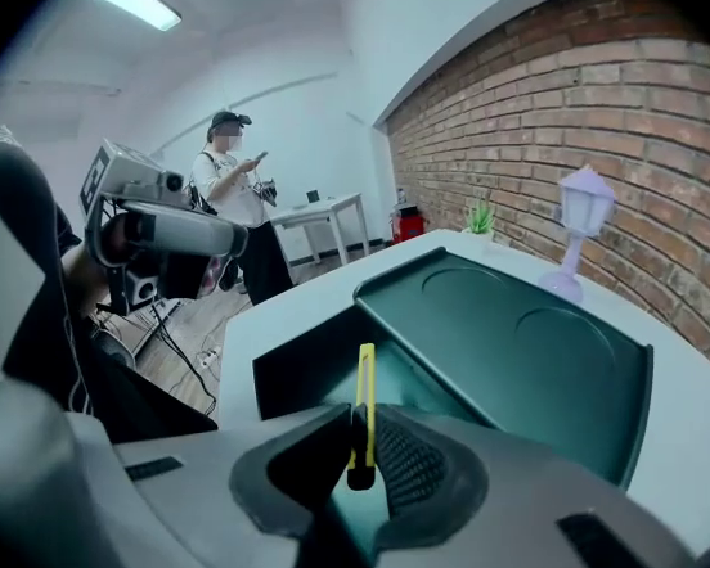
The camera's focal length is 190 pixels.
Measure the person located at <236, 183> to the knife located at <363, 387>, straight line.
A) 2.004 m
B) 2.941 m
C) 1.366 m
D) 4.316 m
C) 1.366 m
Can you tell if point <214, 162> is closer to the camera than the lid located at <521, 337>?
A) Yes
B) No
B) No
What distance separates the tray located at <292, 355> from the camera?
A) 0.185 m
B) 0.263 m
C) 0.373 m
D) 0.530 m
A) 0.185 m
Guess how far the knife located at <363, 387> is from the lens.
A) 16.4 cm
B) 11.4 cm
B) 11.4 cm
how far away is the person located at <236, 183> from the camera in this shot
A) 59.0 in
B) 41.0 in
B) 41.0 in
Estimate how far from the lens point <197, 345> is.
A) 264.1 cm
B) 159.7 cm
B) 159.7 cm
